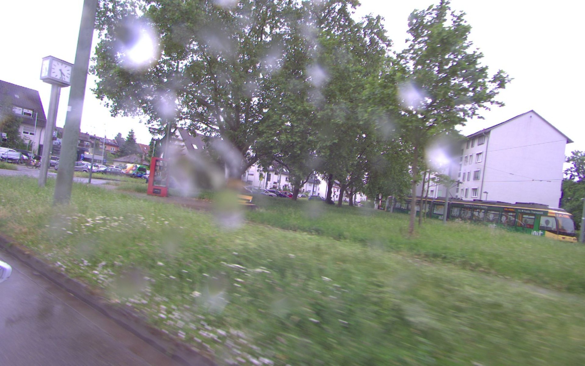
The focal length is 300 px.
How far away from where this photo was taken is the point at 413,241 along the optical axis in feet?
36.7

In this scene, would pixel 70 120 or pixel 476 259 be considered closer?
pixel 70 120

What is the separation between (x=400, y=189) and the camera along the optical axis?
104 feet

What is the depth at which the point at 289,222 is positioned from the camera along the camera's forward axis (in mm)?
11948

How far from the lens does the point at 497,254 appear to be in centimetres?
960

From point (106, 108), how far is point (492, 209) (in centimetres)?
3573

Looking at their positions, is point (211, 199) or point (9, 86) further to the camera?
point (9, 86)

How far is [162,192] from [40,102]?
201ft

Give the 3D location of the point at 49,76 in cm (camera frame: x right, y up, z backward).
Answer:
(-867, 390, -1066)

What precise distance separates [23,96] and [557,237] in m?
82.6

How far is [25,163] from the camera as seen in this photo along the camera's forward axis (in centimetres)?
3937

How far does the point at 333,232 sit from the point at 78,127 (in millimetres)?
8280

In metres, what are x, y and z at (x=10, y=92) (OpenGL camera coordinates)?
(-52.37, 17.55, -55.58)

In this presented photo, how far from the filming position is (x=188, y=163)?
65.0 metres

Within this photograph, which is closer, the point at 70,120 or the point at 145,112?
the point at 70,120

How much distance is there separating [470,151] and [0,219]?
186ft

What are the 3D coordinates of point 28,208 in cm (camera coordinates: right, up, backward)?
(-568, -36, -643)

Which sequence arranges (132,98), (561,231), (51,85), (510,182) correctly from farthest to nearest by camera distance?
(510,182) > (561,231) > (132,98) > (51,85)

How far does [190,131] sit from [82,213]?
22.2 metres

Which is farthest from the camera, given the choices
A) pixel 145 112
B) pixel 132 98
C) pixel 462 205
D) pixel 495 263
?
pixel 462 205

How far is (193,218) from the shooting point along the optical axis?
8.06 metres

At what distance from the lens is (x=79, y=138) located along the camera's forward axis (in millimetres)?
7116

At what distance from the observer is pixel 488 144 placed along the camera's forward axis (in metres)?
44.6
